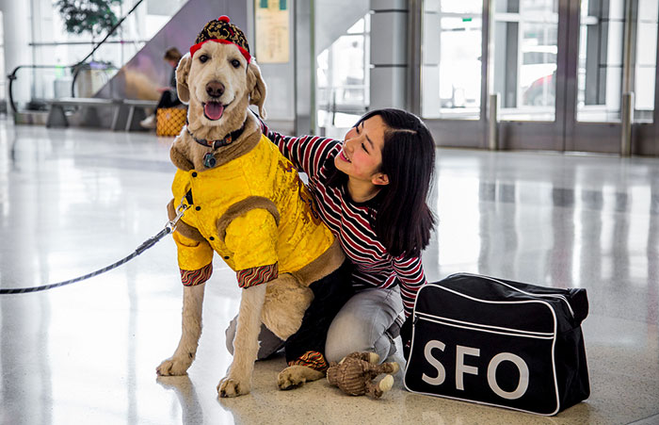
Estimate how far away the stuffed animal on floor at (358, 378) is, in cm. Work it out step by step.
Edges: (326, 372), (394, 379)
True span ≈ 21.5 cm
Apparent span = √((394 − 326)² + (379 − 372)²) = 68 px
Focal length ≈ 790 px
Depth = focal length × true span ÷ apparent span = 790 × 21.5 ÷ 68 = 249.8 cm
